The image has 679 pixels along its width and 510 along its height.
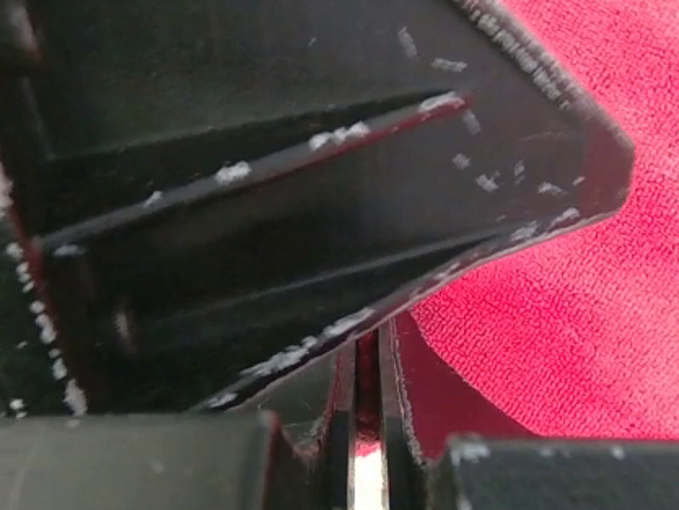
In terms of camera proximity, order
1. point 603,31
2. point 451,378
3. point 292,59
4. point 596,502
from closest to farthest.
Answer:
point 596,502 < point 292,59 < point 451,378 < point 603,31

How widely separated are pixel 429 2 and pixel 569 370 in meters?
0.110

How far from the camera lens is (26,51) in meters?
0.056

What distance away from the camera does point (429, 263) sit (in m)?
0.084

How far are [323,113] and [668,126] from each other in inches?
3.71

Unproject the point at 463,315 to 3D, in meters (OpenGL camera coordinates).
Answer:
(0.031, -0.015, -0.161)

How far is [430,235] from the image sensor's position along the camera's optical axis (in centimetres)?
8.3

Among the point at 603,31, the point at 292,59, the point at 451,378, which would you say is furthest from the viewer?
the point at 603,31

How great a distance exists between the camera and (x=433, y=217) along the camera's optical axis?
82 millimetres

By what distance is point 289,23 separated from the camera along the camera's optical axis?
0.064 meters

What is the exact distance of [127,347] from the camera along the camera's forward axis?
0.074 m

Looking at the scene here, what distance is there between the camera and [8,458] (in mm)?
34

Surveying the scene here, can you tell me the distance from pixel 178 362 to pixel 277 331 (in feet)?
0.040

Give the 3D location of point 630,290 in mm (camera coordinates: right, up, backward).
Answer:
(66, -8, -141)

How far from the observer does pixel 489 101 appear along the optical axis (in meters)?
0.076

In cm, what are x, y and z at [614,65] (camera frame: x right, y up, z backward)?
(5.9, 4.1, -13.3)

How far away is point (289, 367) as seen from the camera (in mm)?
83

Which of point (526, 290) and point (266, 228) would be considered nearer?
point (266, 228)

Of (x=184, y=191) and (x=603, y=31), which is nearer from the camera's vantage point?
(x=184, y=191)

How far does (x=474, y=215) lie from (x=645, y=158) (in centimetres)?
7.1

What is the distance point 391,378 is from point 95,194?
49 millimetres

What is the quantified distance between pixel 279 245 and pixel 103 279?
0.064 ft

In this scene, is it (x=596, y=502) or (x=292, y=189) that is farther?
(x=292, y=189)
